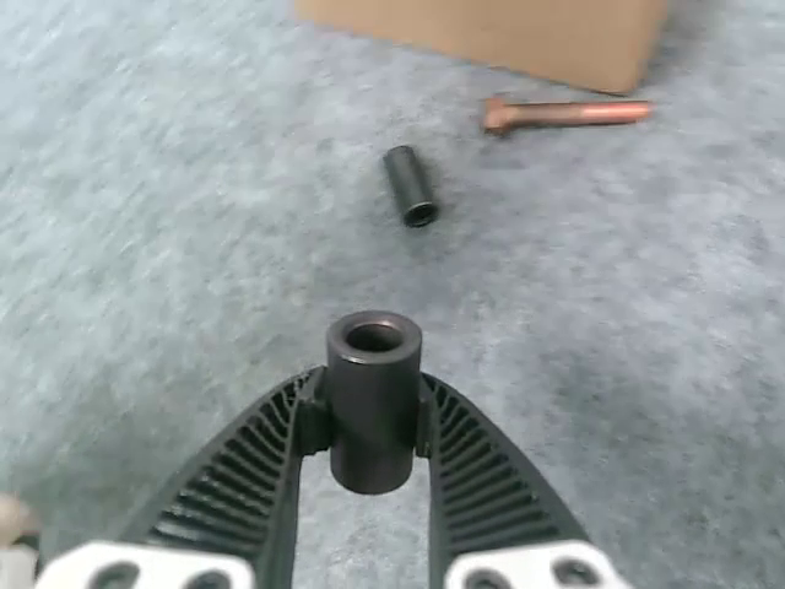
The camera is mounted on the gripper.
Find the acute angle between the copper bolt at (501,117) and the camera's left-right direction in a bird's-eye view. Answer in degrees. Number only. 4
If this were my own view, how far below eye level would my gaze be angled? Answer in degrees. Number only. 67
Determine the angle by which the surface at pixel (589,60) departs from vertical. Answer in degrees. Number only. 1
